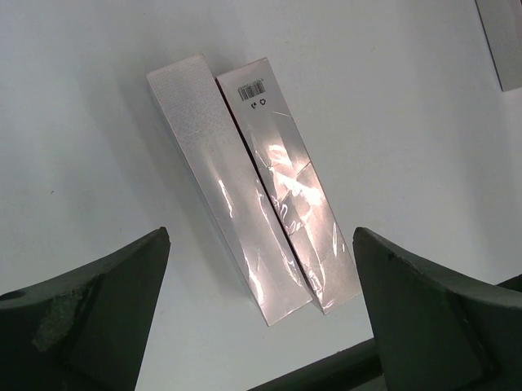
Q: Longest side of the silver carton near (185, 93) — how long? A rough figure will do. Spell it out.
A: Nineteen centimetres.
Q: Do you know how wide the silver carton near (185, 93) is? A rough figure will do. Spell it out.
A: Four centimetres.
